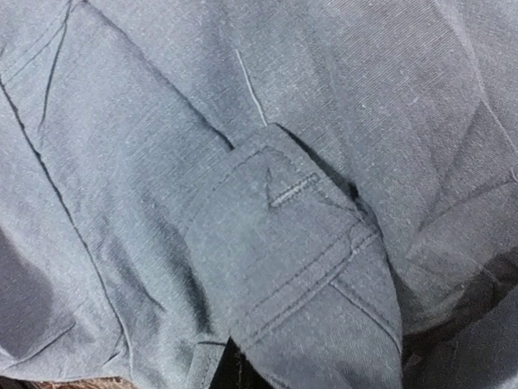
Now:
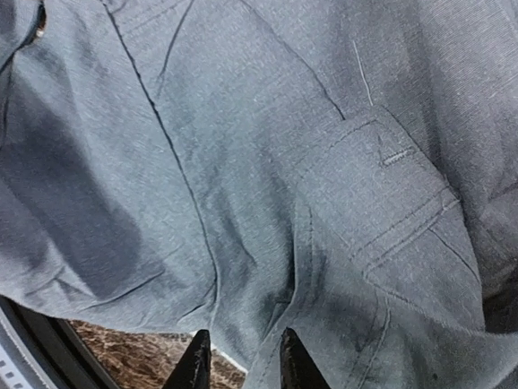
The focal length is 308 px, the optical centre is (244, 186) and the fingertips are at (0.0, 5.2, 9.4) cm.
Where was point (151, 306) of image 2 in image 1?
[64, 361]
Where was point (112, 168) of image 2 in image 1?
[11, 226]
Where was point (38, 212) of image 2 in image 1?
out of view
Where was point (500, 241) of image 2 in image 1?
[439, 272]
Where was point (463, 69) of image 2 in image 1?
[369, 72]
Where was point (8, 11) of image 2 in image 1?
out of view
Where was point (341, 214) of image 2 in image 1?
[219, 278]
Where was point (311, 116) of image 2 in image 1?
[189, 151]
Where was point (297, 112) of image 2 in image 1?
[173, 150]
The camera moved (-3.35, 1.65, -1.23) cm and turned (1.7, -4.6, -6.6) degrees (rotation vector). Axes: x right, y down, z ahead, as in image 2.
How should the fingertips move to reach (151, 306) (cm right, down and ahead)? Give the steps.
In image 1: (64, 361)
Lens distortion: too large to triangulate
Depth by eye ≈ 10.8 cm
Right of the camera ≈ -3.6 cm
Down from the camera ≈ 4.6 cm
Offset = (right, down, depth) - fingertips = (-3.6, 4.6, 10.8) - (0.0, 5.2, 9.4) = (-3.6, -0.6, 1.4) cm
Would closing now pinch that exact spot? no
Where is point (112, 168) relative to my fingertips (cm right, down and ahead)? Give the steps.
In image 1: (11, 226)
Lens distortion: too large to triangulate
Depth by eye ≈ 12.2 cm
Right of the camera ≈ -5.6 cm
Down from the camera ≈ -0.8 cm
Offset = (right, down, depth) - fingertips = (-5.6, -0.8, 12.2) - (0.0, 5.2, 9.4) = (-5.6, -6.0, 2.8) cm
Would closing now pinch that exact spot? no
